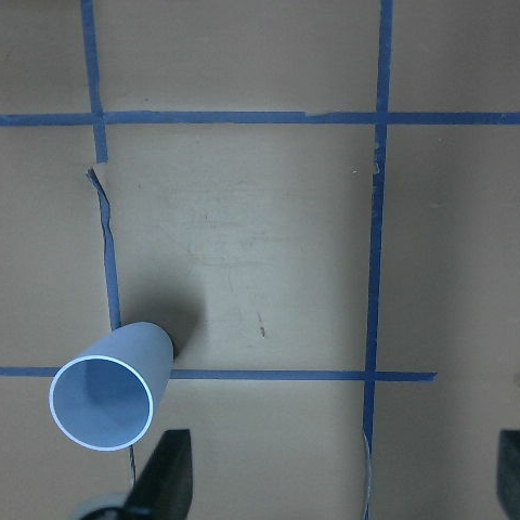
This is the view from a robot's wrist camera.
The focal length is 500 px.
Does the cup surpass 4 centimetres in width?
Yep
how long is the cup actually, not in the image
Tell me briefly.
About 10.9 centimetres.
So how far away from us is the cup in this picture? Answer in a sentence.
It's 43.6 centimetres away.
